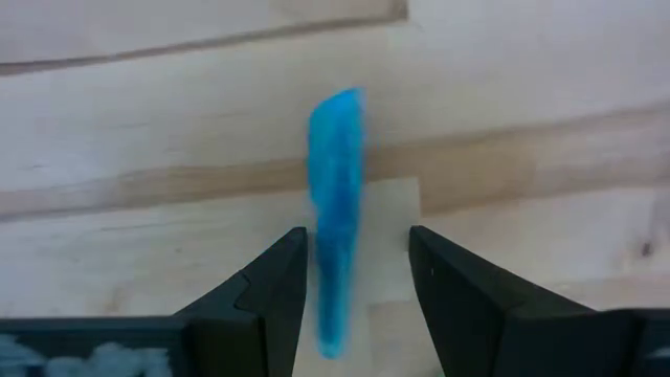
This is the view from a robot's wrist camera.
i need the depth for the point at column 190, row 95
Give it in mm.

97 millimetres.

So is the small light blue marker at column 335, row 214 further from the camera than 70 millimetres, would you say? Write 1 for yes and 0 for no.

1

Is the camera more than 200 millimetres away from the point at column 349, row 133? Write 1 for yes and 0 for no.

0

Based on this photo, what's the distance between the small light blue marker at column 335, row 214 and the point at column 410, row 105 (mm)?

39 millimetres.

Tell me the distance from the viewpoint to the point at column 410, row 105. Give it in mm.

97 millimetres.

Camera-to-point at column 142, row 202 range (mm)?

107 millimetres.

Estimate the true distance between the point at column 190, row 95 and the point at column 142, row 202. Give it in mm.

38 millimetres.

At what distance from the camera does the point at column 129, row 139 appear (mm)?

101 millimetres.

